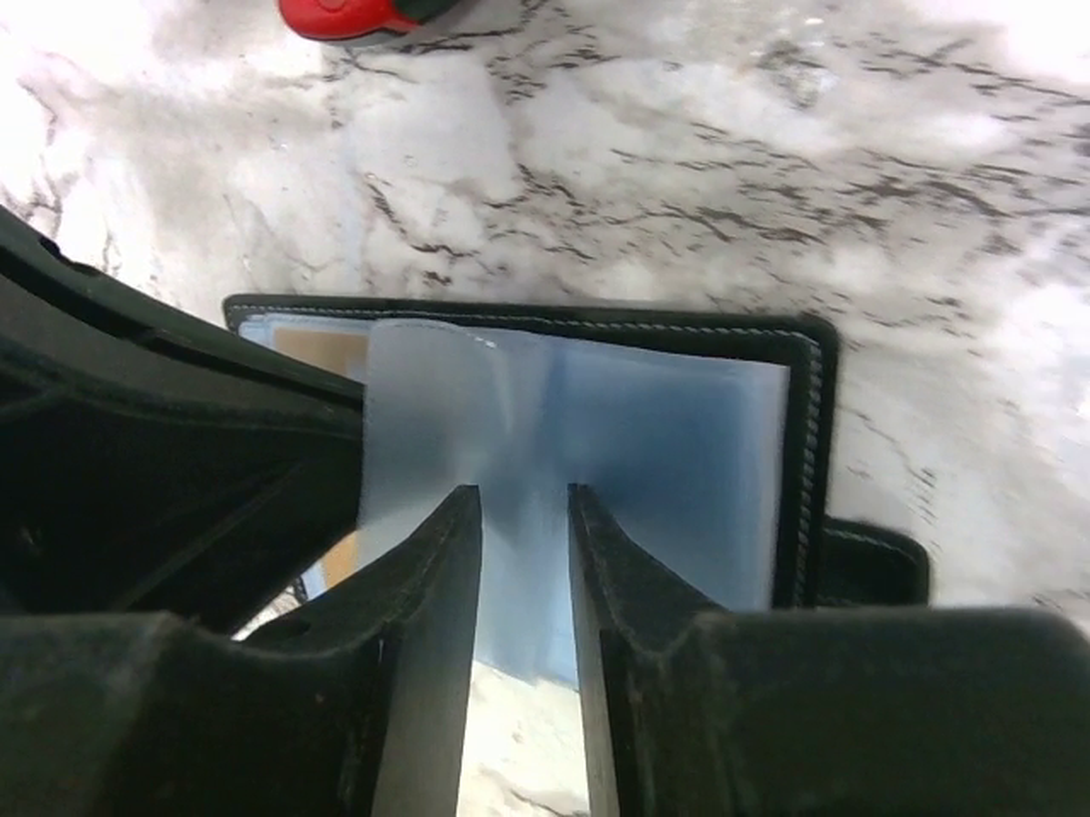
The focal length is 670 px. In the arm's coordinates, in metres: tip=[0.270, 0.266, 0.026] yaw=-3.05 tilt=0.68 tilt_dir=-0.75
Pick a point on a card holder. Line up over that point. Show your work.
Card holder: pixel (835, 562)
Spot straight below the gripper: (523, 499)
Error right in the image: about 0.065 m
Error up in the image: about -0.003 m
Image right, in the arm's axes = (cos(yaw), sin(yaw)) = (cos(-3.05), sin(-3.05)) = (-0.996, -0.091)
Image up, in the arm's axes = (-sin(yaw), cos(yaw)) = (0.091, -0.996)
Move = error right * image right + error up * image up = 0.065 * (-0.996, -0.091) + (-0.003) * (0.091, -0.996) = (-0.065, -0.003) m
Goal = tip + move = (0.270, 0.266) + (-0.065, -0.003) = (0.205, 0.263) m
Distance to move = sqrt((-0.065)^2 + (-0.003)^2) = 0.065 m
Lined up already (within 0.02 m)? 0.065 >= 0.02, so no
